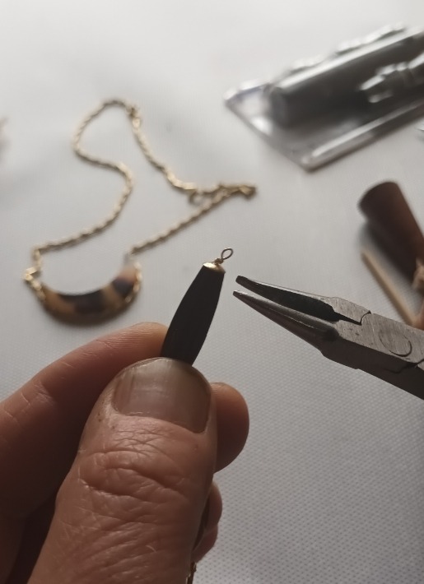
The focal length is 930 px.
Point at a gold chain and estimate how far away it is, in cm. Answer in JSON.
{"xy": [127, 192], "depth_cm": 41.3}
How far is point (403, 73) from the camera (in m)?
0.441
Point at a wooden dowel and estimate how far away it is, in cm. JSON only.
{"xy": [388, 287], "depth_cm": 37.2}
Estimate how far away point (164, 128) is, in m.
0.442
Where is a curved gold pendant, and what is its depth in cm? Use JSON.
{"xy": [94, 298], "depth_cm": 37.3}
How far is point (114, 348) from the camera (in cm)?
30.4
